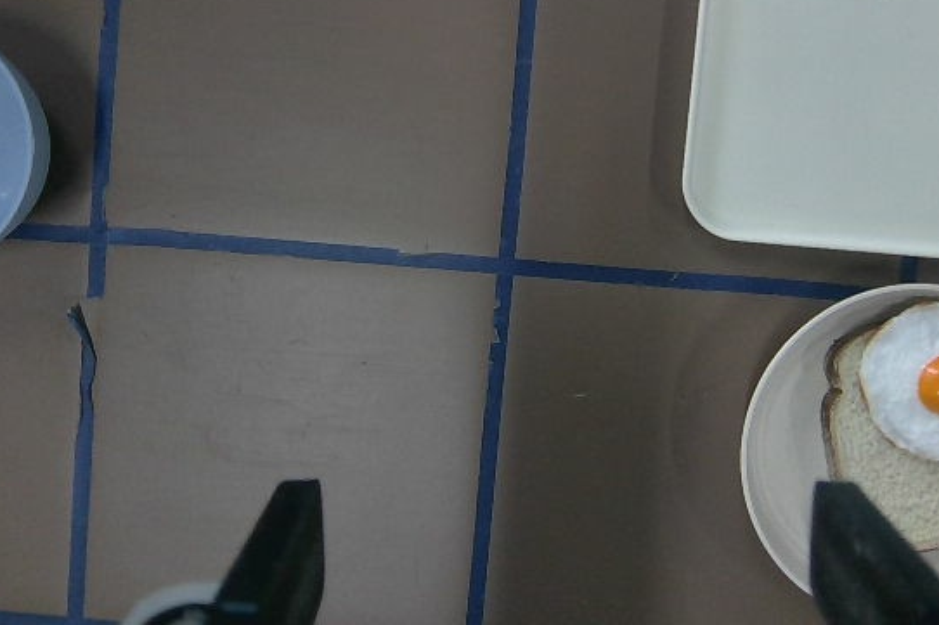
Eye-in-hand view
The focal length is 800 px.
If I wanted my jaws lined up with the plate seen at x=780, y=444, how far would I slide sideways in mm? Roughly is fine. 152 millimeters right
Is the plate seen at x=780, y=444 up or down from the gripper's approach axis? down
